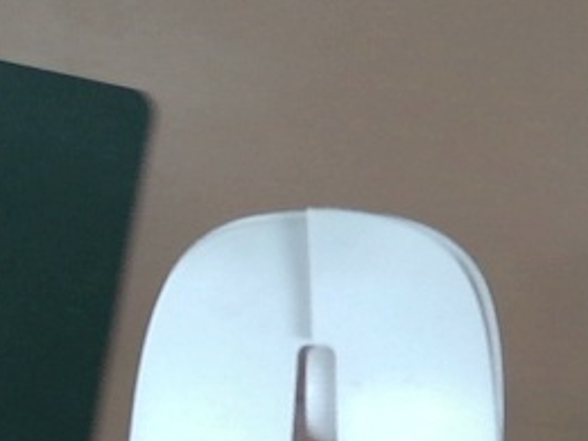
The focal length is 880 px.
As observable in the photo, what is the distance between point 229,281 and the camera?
135mm

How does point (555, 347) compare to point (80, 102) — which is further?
point (80, 102)

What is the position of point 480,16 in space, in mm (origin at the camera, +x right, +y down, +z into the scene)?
(83, -90, 386)

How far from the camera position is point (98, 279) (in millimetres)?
420

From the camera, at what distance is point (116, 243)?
1.371ft

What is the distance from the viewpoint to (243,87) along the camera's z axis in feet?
1.33

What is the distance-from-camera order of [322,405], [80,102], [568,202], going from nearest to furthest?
[322,405] → [568,202] → [80,102]

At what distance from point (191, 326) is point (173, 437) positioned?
0.67 inches

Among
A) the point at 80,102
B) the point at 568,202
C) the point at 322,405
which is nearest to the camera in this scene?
the point at 322,405

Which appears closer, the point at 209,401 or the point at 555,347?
the point at 209,401

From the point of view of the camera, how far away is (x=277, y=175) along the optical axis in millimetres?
405

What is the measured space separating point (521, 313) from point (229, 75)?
17.1cm

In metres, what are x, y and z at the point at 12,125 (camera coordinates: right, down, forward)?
(-0.130, -0.044, 0.424)

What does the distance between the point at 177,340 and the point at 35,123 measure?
1.020 feet

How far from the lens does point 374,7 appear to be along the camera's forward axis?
1.293ft

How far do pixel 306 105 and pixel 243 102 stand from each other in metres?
0.03

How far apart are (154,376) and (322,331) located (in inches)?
1.05

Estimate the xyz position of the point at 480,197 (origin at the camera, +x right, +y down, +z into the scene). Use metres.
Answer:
(0.084, -0.010, 0.390)

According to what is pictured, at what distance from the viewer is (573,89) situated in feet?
1.25

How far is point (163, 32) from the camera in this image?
0.41 m

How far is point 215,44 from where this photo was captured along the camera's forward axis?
0.41m

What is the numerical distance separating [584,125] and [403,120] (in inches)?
3.16

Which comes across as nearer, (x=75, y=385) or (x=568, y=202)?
(x=568, y=202)
